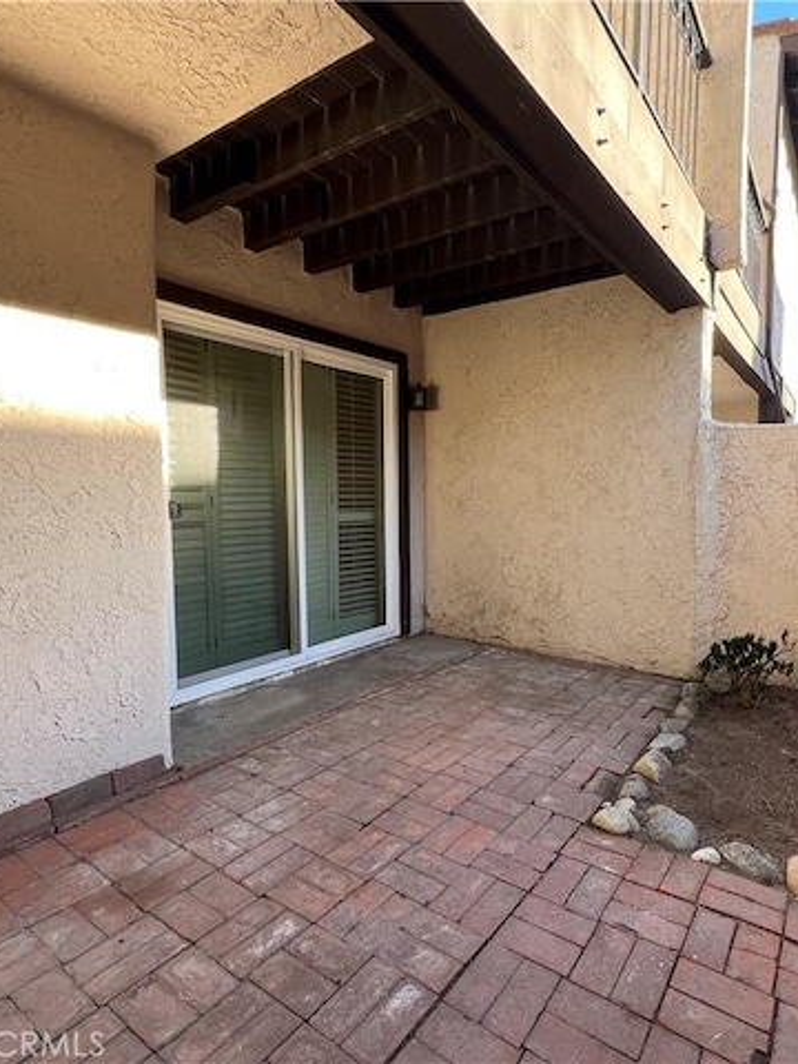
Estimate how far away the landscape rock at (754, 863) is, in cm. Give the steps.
Opposite edges: (719, 846), (783, 880)
Real span ≈ 28.9 cm
Span in pixels = sqrt((783 - 719)^2 + (880 - 846)^2) = 72 px
Focal length ≈ 570 px
Distance from the camera = focal length * real span / span in pixels = 570 * 28.9 / 72 = 228.8 cm
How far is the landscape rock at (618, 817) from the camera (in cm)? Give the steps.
Opposite edges: (590, 820), (638, 821)
Real span ≈ 21.5 cm
Span in pixels = sqrt((638 - 590)^2 + (821 - 820)^2) = 48 px
Distance from the camera = focal length * real span / span in pixels = 570 * 21.5 / 48 = 255.3 cm
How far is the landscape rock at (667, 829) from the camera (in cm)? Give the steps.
Opposite edges: (642, 815), (698, 843)
Real span ≈ 27.2 cm
Span in pixels = sqrt((698 - 642)^2 + (843 - 815)^2) = 63 px
Distance from the camera = focal length * real span / span in pixels = 570 * 27.2 / 63 = 246.1 cm
